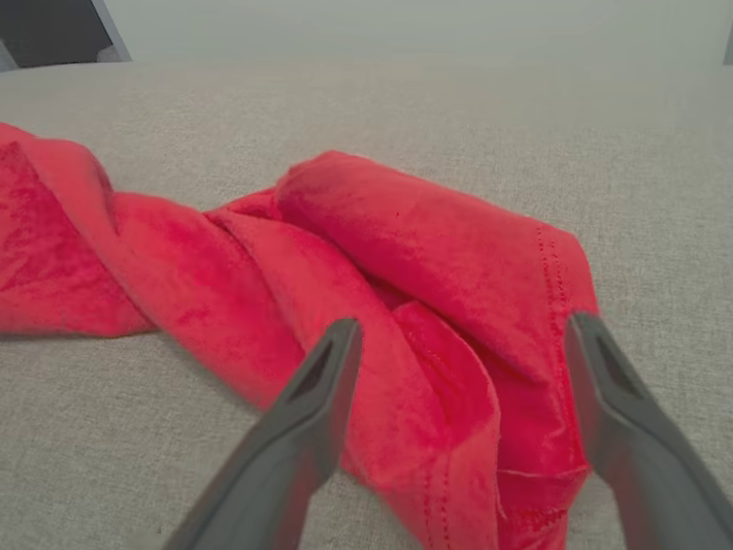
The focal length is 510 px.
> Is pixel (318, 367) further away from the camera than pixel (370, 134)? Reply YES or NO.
NO
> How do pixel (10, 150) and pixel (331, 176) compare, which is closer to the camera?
pixel (331, 176)
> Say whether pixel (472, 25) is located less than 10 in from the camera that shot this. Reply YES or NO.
NO
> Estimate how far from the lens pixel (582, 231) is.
9.3 in
